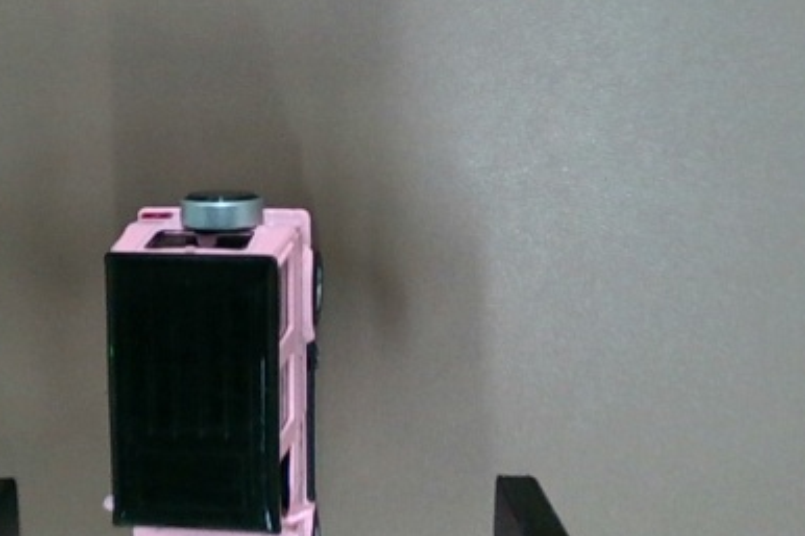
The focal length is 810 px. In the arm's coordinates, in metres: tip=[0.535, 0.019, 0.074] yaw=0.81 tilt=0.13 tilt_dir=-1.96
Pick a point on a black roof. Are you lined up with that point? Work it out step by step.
Black roof: pixel (194, 384)
Where the gripper would land: (280, 430)
Error right in the picture ≈ -0.020 m
Error up in the picture ≈ 0.012 m
Picture right, in the arm's axes = (cos(yaw), sin(yaw)) = (cos(0.81), sin(0.81)) = (0.689, 0.724)
Picture up, in the arm's axes = (-sin(yaw), cos(yaw)) = (-0.724, 0.689)
Move = error right × picture right + error up × picture up = -0.020 × (0.689, 0.724) + 0.012 × (-0.724, 0.689) = (-0.022, -0.006) m
Goal = tip + move = (0.535, 0.019) + (-0.022, -0.006) = (0.513, 0.013) m
Distance to move = √((-0.022)² + (-0.006)²) = 0.023 m
Lined up (within 0.02 m)? 0.023 ≥ 0.02, so no
